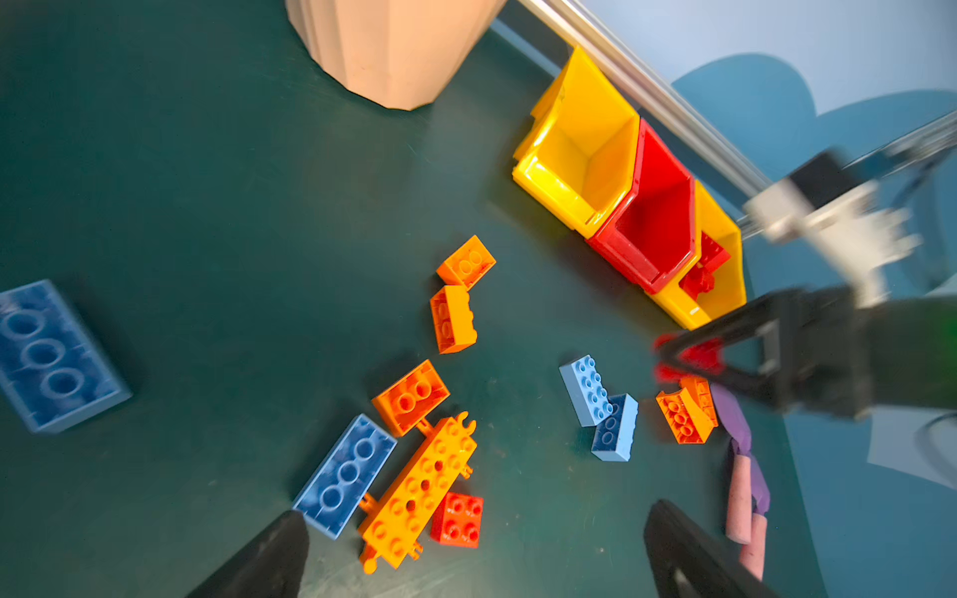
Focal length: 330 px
Question: From the camera's view, which side of the gripper is the blue brick seen at (327, 501) on, right or left?
a. right b. left
Answer: b

Question: With the picture turned half a revolution, where would the blue brick seen at (327, 501) lie relative to the gripper, left or right?
a. right b. left
Answer: a

